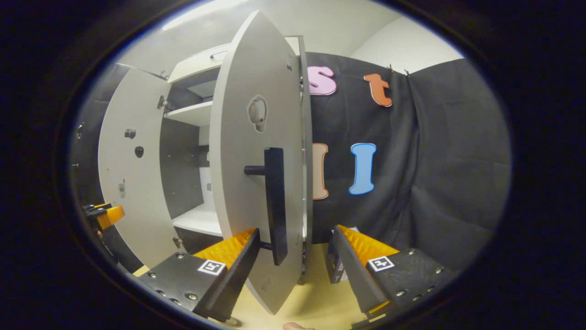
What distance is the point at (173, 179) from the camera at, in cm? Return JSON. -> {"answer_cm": 42.2}
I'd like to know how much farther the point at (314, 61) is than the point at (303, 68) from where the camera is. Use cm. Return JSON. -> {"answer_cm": 32.1}
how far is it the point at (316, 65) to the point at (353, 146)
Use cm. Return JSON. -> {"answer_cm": 58.1}
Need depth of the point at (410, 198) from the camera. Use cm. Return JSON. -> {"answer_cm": 64.6}
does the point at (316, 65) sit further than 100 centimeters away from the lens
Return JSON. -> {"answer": false}
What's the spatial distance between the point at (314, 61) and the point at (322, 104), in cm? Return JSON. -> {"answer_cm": 35.9}
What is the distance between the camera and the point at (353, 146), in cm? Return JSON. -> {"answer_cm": 68.5}
